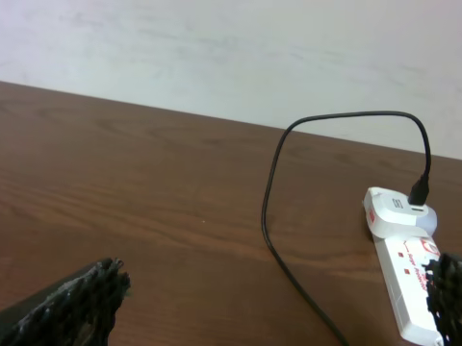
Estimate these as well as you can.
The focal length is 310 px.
The remaining forward travel before the fingers are even with the white adapter at (401, 222) is 0.20 metres.
To grasp the white adapter at (401, 222), the jaws have to slide right.
